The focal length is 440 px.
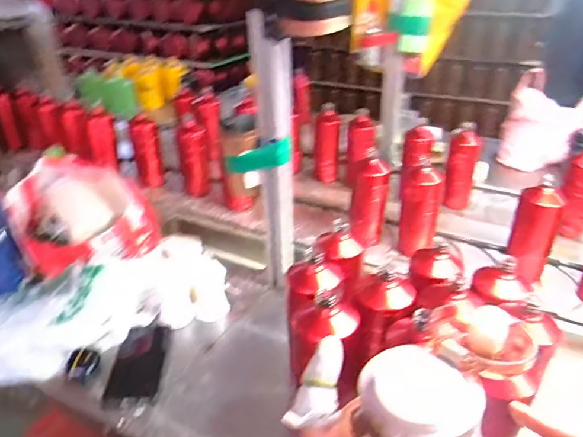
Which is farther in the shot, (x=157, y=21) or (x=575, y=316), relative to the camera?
(x=157, y=21)

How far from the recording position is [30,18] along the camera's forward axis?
1.424 m

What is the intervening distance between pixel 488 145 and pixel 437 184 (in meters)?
0.742

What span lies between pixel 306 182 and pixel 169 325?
0.630 m

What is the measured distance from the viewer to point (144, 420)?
63.0 cm

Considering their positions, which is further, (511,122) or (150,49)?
(150,49)

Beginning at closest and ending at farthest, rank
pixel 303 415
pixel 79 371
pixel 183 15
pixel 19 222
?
pixel 303 415 < pixel 79 371 < pixel 19 222 < pixel 183 15

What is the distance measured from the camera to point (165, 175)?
1312 mm

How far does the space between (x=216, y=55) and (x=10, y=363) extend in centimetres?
205.9

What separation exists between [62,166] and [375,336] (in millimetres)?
727

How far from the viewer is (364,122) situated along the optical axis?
3.776 feet

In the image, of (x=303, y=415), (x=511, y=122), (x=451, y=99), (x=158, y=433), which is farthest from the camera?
(x=451, y=99)

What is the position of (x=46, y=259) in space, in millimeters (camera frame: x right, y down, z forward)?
(-439, 75, 821)

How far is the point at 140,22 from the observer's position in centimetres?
240.7

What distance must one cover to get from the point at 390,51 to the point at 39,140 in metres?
1.124

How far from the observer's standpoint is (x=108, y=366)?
2.361 ft

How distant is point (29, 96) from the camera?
1.503 m

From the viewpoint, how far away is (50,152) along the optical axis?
3.238 ft

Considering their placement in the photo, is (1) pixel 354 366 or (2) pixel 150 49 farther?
(2) pixel 150 49

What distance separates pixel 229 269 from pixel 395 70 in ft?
2.476

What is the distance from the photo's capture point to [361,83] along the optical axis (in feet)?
7.607

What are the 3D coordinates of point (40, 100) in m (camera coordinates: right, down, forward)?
(-0.758, -0.355, 1.403)

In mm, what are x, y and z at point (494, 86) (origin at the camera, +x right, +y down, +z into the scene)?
(884, -575, 1892)
